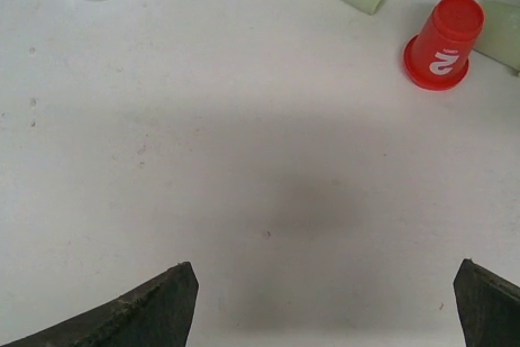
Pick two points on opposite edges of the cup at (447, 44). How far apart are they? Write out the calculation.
Physical size ≈ 2.9 cm
Opposite edges: (423, 26), (467, 59)
Size in the image = √((467 − 423)² + (59 − 26)²) = 55 px
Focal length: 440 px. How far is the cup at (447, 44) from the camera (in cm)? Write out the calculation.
Distance = focal length × physical size / size in the image = 440 × 2.9 / 55 = 23.2 cm
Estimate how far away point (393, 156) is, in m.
0.237
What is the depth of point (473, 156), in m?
0.236
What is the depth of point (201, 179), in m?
0.237
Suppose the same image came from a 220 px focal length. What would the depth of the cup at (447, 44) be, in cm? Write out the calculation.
Distance = focal length × physical size / size in the image = 220 × 2.9 / 55 = 11.6 cm
